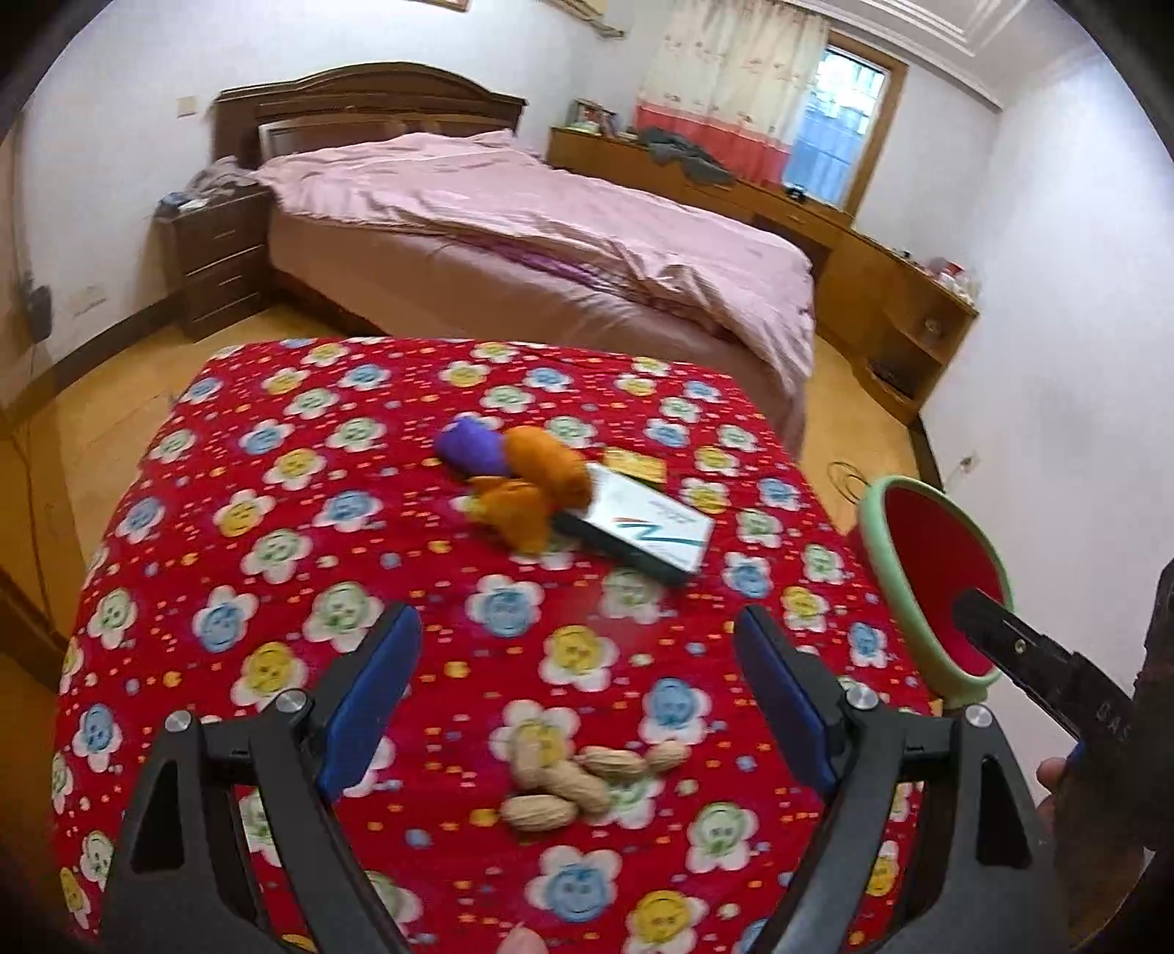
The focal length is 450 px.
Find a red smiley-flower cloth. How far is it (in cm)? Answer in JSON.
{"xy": [291, 501], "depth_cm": 24.0}
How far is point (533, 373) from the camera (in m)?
0.398
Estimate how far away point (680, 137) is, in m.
2.542
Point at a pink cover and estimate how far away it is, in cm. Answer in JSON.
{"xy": [739, 279], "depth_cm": 83.7}
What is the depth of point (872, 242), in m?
2.141
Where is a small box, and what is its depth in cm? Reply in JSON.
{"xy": [629, 521], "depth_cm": 26.8}
